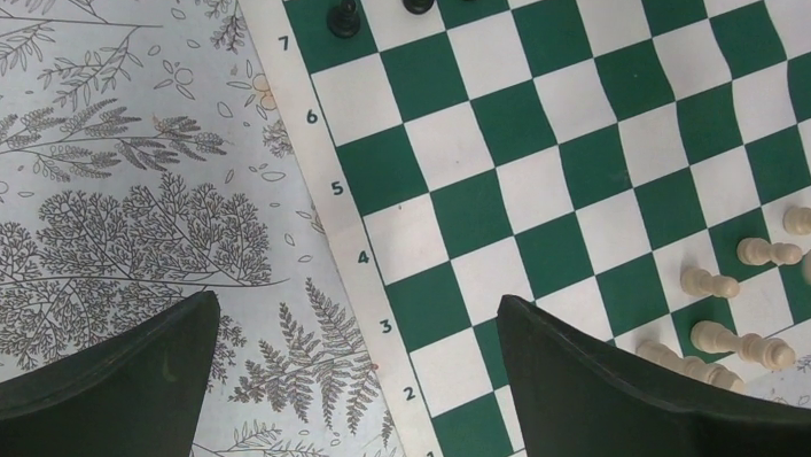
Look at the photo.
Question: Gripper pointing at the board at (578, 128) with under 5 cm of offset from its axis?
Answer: no

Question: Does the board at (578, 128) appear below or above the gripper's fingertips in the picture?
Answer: above

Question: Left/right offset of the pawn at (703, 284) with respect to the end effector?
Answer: right by 18.4 cm

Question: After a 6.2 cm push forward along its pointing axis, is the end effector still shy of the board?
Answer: yes

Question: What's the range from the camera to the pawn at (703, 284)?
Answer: roughly 26.5 cm

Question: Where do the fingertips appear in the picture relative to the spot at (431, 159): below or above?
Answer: below

